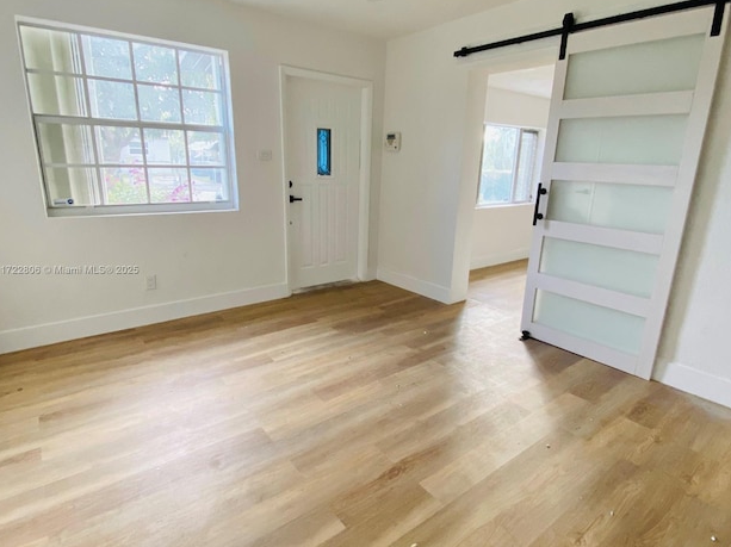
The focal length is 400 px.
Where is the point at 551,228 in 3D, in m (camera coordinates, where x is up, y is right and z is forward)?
(0.34, 1.40, 3.01)

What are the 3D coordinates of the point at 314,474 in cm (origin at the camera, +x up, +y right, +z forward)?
(-91, -23, 181)

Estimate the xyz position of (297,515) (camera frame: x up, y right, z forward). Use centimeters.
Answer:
(-96, -27, 160)

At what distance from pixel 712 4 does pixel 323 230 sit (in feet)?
11.0

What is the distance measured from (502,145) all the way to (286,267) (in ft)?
11.7

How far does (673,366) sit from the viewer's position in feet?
8.53

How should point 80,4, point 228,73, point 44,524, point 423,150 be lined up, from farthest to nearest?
point 423,150, point 228,73, point 80,4, point 44,524

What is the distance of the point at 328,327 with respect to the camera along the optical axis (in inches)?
135

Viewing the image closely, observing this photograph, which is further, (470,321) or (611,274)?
(470,321)

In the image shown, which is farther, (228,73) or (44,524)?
(228,73)

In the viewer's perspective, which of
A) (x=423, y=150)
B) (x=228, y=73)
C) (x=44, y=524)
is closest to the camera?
(x=44, y=524)

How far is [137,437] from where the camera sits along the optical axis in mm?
2023

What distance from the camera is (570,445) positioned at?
2.03 m

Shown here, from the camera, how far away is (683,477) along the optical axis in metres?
1.84

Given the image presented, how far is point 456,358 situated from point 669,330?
1.38 m

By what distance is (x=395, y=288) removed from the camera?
176 inches

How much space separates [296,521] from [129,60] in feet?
10.9

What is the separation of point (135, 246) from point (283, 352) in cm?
149

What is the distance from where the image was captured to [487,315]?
3.75 metres

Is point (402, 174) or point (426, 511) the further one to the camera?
point (402, 174)

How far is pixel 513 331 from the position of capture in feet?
11.1

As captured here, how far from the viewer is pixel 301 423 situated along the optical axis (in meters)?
2.15

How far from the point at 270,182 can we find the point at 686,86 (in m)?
3.14
